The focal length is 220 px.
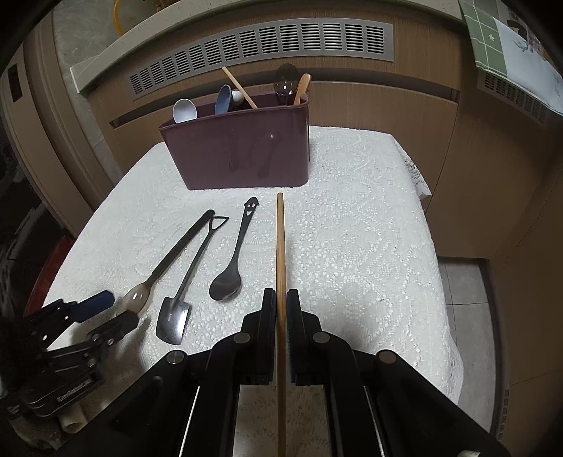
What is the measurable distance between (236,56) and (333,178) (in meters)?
0.310

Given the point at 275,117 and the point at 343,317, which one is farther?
the point at 275,117

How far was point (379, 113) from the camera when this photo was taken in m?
0.339

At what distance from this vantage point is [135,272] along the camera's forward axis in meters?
0.210

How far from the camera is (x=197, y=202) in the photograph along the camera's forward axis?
0.901 ft

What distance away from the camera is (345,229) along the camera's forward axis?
215mm

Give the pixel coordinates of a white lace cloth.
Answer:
(369, 225)

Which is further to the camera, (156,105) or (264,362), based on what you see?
(156,105)

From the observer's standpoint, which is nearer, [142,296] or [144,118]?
[142,296]

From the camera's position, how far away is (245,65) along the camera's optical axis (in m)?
0.314

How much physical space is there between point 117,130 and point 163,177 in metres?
0.368

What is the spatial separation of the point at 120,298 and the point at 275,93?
0.317 m

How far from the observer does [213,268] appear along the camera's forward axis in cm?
20.5

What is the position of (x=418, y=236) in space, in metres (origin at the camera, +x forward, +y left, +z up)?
(0.196, -0.146, 0.002)

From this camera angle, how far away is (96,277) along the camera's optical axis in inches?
8.34

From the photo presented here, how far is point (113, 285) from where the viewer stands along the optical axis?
201 mm

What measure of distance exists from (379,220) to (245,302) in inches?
6.29

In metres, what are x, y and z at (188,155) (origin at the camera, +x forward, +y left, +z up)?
(0.247, 0.119, 0.107)
